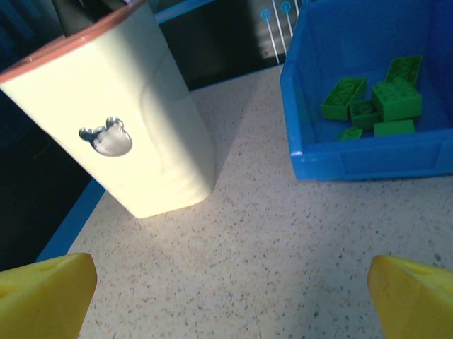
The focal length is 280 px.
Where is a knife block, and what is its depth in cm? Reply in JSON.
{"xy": [121, 121], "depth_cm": 25.1}
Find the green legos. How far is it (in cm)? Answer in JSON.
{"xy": [376, 102], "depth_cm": 28.1}
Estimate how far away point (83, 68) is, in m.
0.217
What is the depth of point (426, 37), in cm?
32.8
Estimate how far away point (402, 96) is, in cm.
25.5
